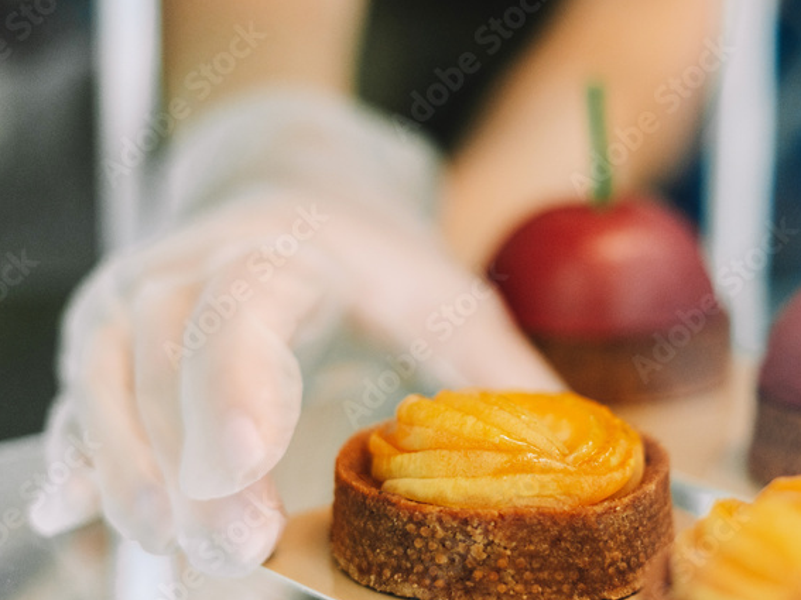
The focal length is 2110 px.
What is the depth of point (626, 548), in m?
0.486
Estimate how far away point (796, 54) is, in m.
0.729
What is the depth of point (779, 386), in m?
0.563
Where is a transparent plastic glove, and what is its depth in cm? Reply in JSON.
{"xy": [252, 322], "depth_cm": 52.8}
